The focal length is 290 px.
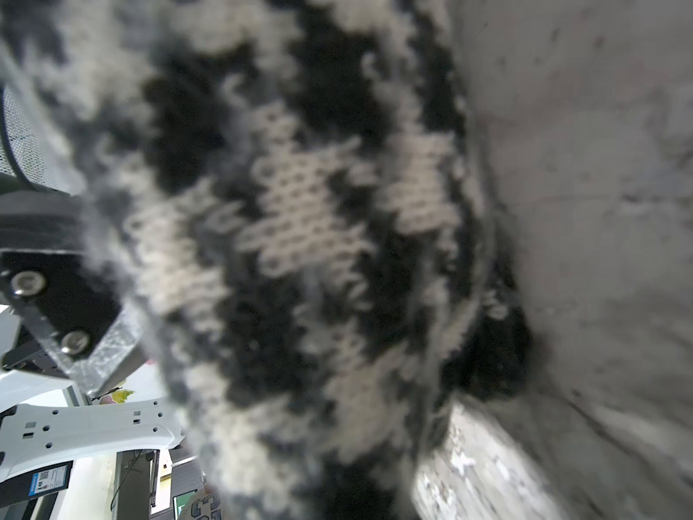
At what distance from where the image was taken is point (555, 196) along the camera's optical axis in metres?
0.065

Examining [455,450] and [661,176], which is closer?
[661,176]

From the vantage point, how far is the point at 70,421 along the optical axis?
326mm

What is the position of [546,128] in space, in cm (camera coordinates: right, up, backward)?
(4.4, 2.7, -6.5)

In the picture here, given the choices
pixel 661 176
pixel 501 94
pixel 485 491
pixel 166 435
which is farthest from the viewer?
pixel 166 435

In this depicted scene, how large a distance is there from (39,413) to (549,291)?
479 mm

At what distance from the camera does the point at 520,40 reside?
6.8cm

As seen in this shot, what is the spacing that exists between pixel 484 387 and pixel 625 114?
7.2 centimetres

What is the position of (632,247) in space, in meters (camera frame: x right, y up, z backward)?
(0.053, 0.002, -0.055)

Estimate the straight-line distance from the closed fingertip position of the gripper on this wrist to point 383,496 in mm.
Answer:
42

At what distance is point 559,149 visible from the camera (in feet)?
0.208

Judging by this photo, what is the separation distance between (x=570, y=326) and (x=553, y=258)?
14mm

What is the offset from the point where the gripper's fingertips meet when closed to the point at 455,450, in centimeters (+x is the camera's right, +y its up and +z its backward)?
(4.1, -1.4, -1.0)

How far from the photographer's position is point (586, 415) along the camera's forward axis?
6.6cm

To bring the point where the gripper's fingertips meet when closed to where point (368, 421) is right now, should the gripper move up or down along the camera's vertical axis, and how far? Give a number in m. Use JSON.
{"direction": "up", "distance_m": 0.022}

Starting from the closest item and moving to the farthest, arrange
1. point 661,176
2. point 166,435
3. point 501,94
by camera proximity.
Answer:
point 661,176, point 501,94, point 166,435

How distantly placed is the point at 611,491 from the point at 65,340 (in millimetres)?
145

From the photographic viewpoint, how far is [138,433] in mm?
363

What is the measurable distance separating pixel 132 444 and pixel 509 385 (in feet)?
1.497

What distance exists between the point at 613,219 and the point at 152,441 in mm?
493

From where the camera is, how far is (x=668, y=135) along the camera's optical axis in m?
0.049

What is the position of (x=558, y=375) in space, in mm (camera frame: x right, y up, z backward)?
(50, -25, -70)

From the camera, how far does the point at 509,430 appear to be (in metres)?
0.084

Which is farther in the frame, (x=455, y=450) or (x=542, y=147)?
(x=455, y=450)

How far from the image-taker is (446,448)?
0.109 m

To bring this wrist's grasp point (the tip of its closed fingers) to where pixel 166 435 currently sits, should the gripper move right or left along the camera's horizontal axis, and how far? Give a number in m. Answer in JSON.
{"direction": "left", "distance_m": 0.238}

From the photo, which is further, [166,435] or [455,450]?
[166,435]
